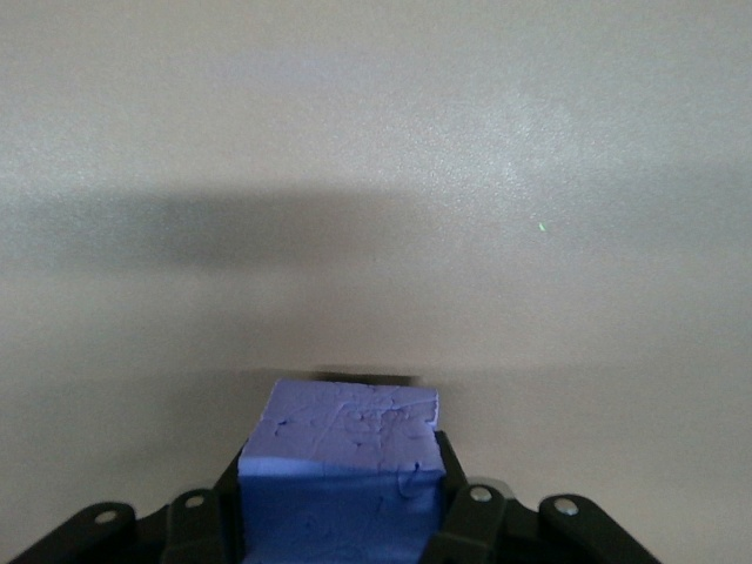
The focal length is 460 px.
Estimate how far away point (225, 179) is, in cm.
17.3
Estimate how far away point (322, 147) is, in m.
0.172
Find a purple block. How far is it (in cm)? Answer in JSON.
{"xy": [341, 467], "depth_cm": 11.9}
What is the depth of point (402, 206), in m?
0.176
